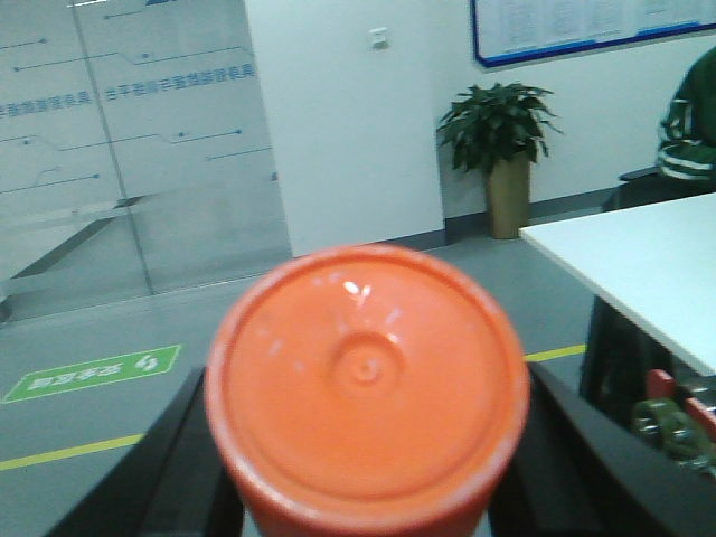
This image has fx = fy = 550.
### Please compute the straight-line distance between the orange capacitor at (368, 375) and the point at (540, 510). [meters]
It comes to 0.030 meters.

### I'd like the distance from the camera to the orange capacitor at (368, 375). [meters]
Around 0.085 meters.

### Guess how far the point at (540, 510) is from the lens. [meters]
It's 0.075 meters away.

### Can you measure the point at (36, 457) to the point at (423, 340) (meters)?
Best guess: 1.876 meters.

